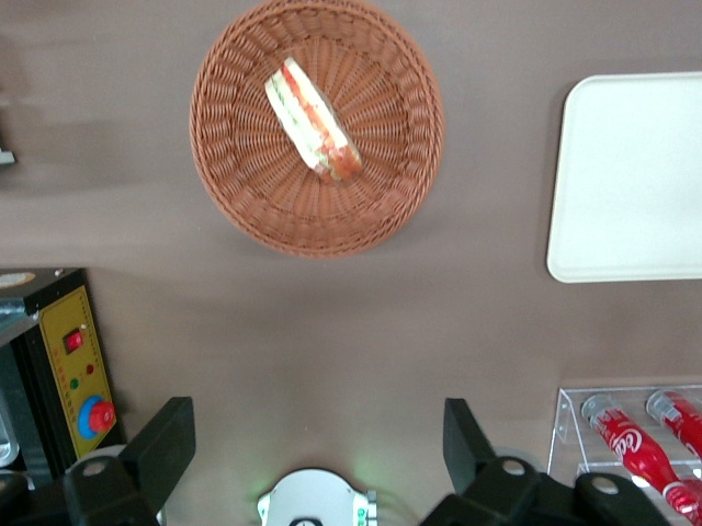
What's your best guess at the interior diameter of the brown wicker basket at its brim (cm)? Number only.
28
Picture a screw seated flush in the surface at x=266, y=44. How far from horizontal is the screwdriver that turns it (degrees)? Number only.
38
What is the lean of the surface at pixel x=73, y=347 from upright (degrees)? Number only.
0
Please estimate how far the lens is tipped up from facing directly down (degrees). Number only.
17
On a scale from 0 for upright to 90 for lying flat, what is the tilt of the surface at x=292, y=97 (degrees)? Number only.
61
